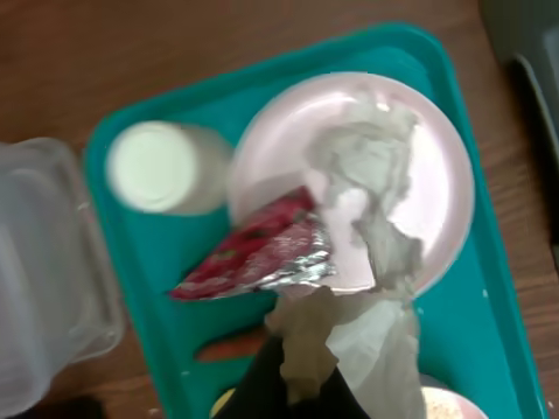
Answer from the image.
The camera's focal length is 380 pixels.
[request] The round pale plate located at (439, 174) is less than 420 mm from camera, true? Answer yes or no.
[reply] yes
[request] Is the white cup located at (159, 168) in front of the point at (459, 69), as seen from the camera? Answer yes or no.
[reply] yes
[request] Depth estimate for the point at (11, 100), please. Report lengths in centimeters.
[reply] 33.2
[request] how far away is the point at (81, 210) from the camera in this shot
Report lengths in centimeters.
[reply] 32.4
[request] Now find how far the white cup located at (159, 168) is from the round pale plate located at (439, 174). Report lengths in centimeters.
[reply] 20.6
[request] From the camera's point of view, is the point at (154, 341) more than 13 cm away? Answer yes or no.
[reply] yes
